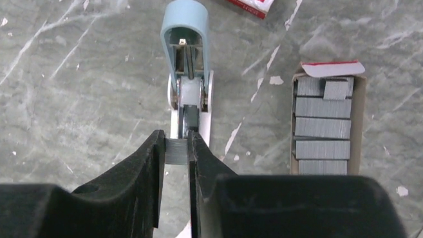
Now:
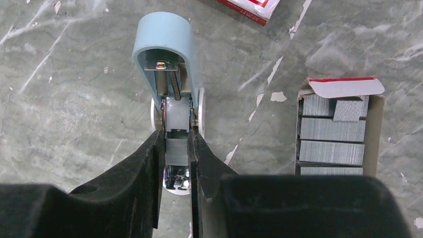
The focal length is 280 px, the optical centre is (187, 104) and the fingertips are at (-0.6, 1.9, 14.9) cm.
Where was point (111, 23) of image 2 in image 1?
[132, 18]
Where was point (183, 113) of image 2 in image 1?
[195, 91]
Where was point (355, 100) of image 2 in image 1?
[342, 81]
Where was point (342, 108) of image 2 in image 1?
[331, 88]
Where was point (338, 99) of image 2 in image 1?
[327, 80]
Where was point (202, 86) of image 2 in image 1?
[211, 70]
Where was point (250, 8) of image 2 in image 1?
[251, 3]
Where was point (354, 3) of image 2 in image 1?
out of view
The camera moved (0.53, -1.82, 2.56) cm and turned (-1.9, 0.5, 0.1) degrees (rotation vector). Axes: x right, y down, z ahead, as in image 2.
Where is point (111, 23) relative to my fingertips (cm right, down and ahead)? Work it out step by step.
Match in image 1: (132, 18)
Lens distortion: small
Without the rotation = (132, 18) rotated by (1.9, -0.5, -0.1) degrees = (129, 8)
Shift in x = 129 - 111 = 18 px
Pixels from centre = 129 - 187 = -58 px
Depth = (focal length × move right - pixels from centre × move ahead) / shift = (280 × 0.53 - (-58) × 2.56) / 18 = (148.4 - (-148.48)) / 18 = 296.88 / 18 = 16.5 cm
Right of the camera = (x - centre x) × depth / focal length = (111 - 187) × 16.5 / 280 = -4.5 cm
Down from the camera = (y - centre y) × depth / focal length = (23 - 104) × 16.5 / 280 = -4.8 cm
Offset = (right, down, depth) - fingertips = (-4.5, -4.8, 16.5) - (-0.6, 1.9, 14.9) = (-3.9, -6.7, 1.6) cm
Between the fingers? no
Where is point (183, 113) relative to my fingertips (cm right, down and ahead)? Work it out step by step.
Match in image 1: (195, 91)
Lens distortion: small
Without the rotation = (195, 91) rotated by (1.9, -0.5, -0.1) degrees = (193, 82)
Shift in y = 82 - 113 = -31 px
Pixels from centre = 82 - 104 = -22 px
Depth = (focal length × move down - pixels from centre × move ahead) / shift = (280 × (-1.82) - (-22) × 2.56) / (-31) = (-509.6 - (-56.32)) / (-31) = -453.28 / (-31) = 14.6 cm
Right of the camera = (x - centre x) × depth / focal length = (183 - 187) × 14.6 / 280 = -0.2 cm
Down from the camera = (y - centre y) × depth / focal length = (113 - 104) × 14.6 / 280 = 0.5 cm
Offset = (right, down, depth) - fingertips = (-0.2, 0.5, 14.6) - (-0.6, 1.9, 14.9) = (0.4, -1.4, -0.3) cm
Between the fingers? maybe
